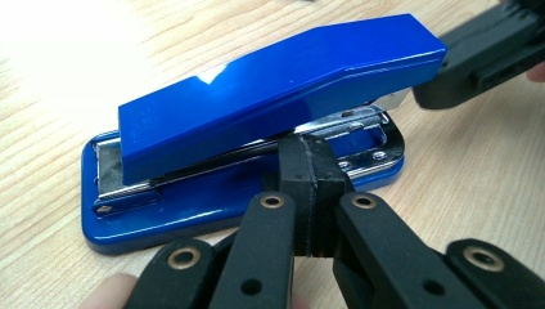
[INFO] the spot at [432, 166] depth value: 137 mm.
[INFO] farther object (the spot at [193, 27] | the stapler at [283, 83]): The spot at [193, 27].
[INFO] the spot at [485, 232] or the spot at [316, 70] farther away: The spot at [485, 232].
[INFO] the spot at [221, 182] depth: 107 mm.
